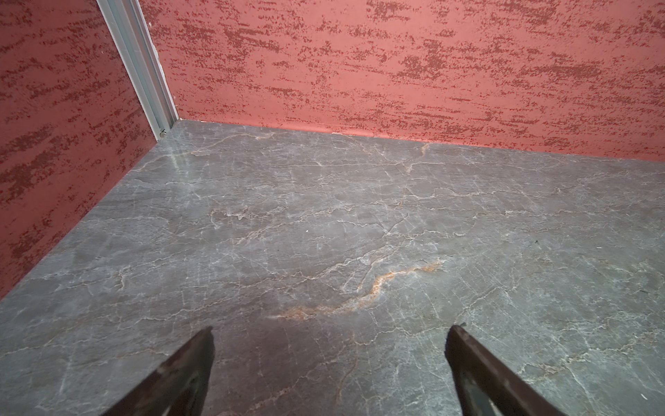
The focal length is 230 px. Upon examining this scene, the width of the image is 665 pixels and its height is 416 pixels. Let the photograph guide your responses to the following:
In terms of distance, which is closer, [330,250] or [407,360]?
[407,360]

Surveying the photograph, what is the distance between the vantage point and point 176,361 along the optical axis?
2.98 inches

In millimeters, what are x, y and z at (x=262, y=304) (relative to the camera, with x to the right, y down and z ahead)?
(-58, 78, 200)

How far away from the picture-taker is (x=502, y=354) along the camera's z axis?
0.19m

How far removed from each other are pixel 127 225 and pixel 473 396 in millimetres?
310

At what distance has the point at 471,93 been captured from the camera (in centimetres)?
39.5

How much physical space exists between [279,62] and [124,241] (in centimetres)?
30.7

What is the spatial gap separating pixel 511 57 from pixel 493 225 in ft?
0.84

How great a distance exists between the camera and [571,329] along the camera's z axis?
0.21 m

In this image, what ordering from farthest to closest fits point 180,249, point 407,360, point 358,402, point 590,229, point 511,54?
point 511,54, point 590,229, point 180,249, point 407,360, point 358,402

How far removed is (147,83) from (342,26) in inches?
12.29

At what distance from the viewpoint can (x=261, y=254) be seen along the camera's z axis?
234 millimetres

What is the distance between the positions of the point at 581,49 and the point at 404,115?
261 mm

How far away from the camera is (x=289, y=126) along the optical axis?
446mm

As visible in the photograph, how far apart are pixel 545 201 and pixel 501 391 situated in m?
0.38

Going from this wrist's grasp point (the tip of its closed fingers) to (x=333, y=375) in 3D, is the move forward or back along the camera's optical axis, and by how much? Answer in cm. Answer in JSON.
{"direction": "forward", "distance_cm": 7.5}

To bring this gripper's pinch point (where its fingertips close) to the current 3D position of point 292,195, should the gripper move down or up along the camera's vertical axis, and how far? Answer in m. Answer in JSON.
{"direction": "up", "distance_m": 0.064}

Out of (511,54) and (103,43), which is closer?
(103,43)

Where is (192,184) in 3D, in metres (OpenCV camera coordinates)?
(-0.174, -0.026, 0.296)

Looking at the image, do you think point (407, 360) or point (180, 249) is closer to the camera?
point (407, 360)

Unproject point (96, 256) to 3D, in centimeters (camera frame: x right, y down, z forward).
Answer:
(-21.7, 4.3, 21.7)

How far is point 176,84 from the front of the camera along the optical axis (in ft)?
1.29

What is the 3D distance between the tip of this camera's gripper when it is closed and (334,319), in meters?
0.11

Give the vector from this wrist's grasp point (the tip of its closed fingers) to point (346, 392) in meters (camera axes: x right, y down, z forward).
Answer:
(0.013, 0.070, 0.069)

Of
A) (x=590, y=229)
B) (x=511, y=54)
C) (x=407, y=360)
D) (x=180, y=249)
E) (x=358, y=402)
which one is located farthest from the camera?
(x=511, y=54)

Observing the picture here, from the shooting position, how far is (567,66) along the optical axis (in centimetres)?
36.5

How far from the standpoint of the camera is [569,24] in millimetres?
330
